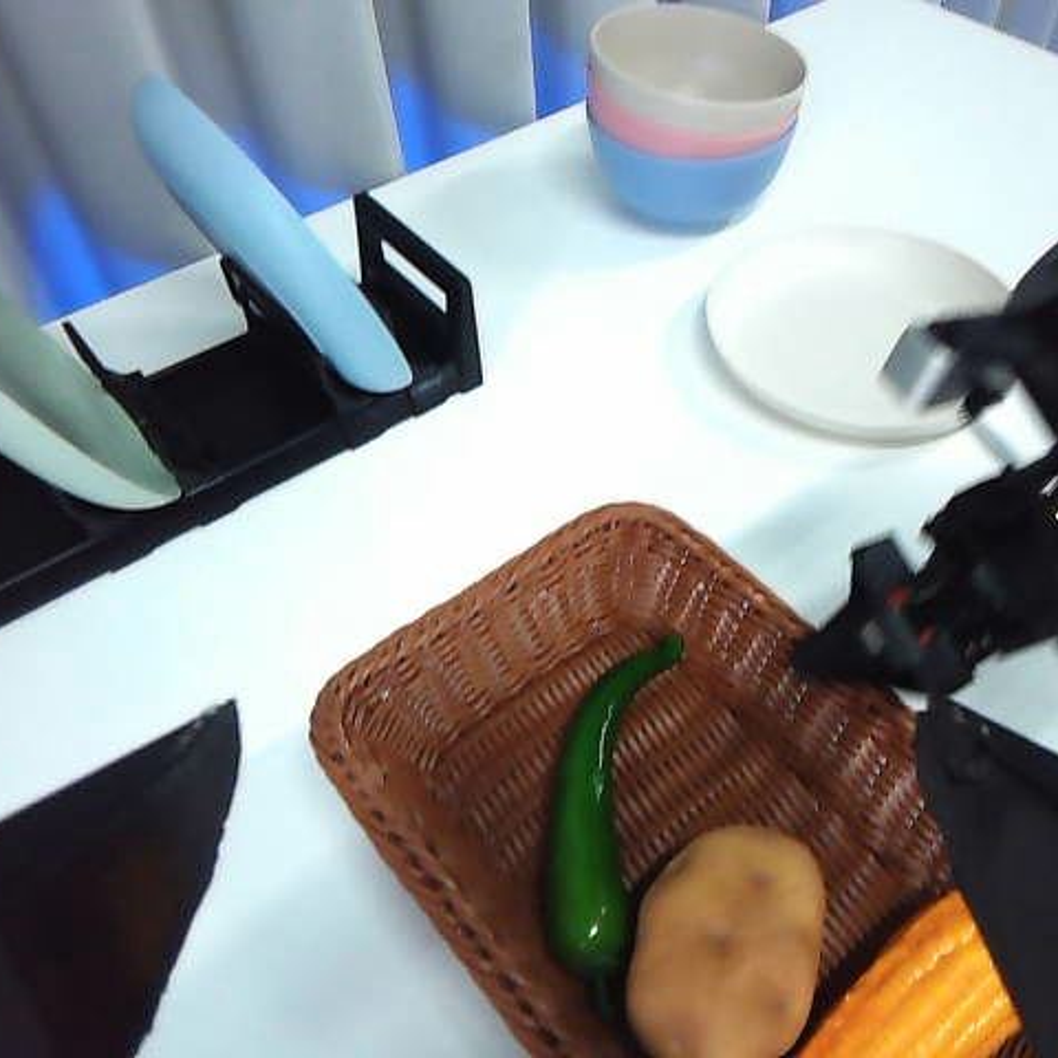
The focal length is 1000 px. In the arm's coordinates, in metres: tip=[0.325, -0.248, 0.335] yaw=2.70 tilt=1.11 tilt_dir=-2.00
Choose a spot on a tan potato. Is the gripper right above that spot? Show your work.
Tan potato: at (726, 959)
Spot straight below the gripper: below the picture
Offset right in the picture ≈ 0.045 m
Offset up in the picture ≈ 0.057 m
Picture right, in the arm's axes = (cos(yaw), sin(yaw)) = (cos(2.70), sin(2.70)) = (-0.904, 0.427)
Picture up, in the arm's axes = (-sin(yaw), cos(yaw)) = (-0.427, -0.904)
Move = offset right · picture right + offset up · picture up = 0.045 · (-0.904, 0.427) + 0.057 · (-0.427, -0.904) = (-0.065, -0.032) m
New position = tip + move = (0.325, -0.248) + (-0.065, -0.032) = (0.260, -0.280) m
Length of the move = √((-0.065)² + (-0.032)²) = 0.072 m
Lined up (within 0.02 m)? 0.072 ≥ 0.02, so no
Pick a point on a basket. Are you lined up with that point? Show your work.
Basket: at (437, 732)
Spot straight below the gripper: below the picture
Offset right in the picture ≈ -0.070 m
Offset up in the picture ≈ 0.175 m
Picture right, in the arm's axes = (cos(yaw), sin(yaw)) = (cos(2.70), sin(2.70)) = (-0.904, 0.427)
Picture up, in the arm's axes = (-sin(yaw), cos(yaw)) = (-0.427, -0.904)
Move = offset right · picture right + offset up · picture up = -0.070 · (-0.904, 0.427) + 0.175 · (-0.427, -0.904) = (-0.011, -0.188) m
New position = tip + move = (0.325, -0.248) + (-0.011, -0.188) = (0.314, -0.436) m
Length of the move = √((-0.011)² + (-0.188)²) = 0.188 m
Lined up (within 0.02 m)? 0.188 ≥ 0.02, so no
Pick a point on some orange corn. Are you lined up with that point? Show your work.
Orange corn: at (931, 1001)
Spot straight below the gripper: below the picture
Offset right in the picture ≈ 0.114 m
Offset up in the picture ≈ 0.046 m
Picture right, in the arm's axes = (cos(yaw), sin(yaw)) = (cos(2.70), sin(2.70)) = (-0.904, 0.427)
Picture up, in the arm's axes = (-sin(yaw), cos(yaw)) = (-0.427, -0.904)
Move = offset right · picture right + offset up · picture up = 0.114 · (-0.904, 0.427) + 0.046 · (-0.427, -0.904) = (-0.123, 0.007) m
New position = tip + move = (0.325, -0.248) + (-0.123, 0.007) = (0.202, -0.241) m
Length of the move = √((-0.123)² + 0.007²) = 0.123 m
Lined up (within 0.02 m)? 0.123 ≥ 0.02, so no
